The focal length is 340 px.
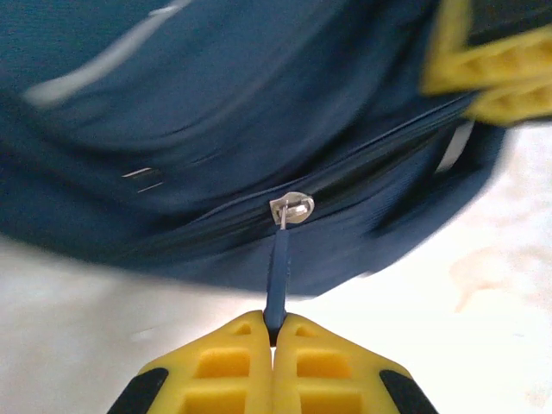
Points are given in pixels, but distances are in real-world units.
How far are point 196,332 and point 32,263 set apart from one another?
8.6 centimetres

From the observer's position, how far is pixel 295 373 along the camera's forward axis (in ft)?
0.206

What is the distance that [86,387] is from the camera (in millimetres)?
152

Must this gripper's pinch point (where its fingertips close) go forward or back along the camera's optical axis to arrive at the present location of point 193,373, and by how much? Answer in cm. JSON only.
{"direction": "back", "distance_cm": 3.0}

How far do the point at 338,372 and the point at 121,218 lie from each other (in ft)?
0.409

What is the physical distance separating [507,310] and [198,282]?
0.177 metres

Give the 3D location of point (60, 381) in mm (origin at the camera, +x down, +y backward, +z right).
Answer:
(78, -152, -95)

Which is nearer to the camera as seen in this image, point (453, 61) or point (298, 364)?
point (298, 364)

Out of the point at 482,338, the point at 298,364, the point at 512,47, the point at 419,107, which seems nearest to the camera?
the point at 298,364

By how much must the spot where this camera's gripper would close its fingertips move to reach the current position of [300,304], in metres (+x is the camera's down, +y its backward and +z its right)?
(0.015, -0.083, 0.015)

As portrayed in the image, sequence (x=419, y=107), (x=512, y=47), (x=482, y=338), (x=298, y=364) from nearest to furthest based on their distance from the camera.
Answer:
(x=298, y=364) < (x=512, y=47) < (x=419, y=107) < (x=482, y=338)

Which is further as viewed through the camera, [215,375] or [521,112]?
[521,112]

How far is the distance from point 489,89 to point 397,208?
0.069 m

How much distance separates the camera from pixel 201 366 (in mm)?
69

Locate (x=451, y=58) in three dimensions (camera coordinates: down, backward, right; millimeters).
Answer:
(-53, -116, 63)

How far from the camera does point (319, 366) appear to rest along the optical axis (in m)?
0.073

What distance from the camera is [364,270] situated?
0.184 m

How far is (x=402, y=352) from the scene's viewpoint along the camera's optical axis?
0.179 metres

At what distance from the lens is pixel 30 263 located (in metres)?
0.161

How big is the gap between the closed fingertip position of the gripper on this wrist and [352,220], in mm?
92

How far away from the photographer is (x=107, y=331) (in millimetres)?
160

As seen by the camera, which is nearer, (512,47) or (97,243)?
(512,47)

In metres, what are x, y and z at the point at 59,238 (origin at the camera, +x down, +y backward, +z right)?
(0.013, -0.156, -0.098)

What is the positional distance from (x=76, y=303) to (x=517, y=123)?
20.7 centimetres

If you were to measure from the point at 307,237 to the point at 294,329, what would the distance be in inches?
3.46

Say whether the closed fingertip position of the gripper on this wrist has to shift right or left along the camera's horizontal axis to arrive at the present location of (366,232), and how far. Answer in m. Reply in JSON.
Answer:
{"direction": "right", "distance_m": 0.049}

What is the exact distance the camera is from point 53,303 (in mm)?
159
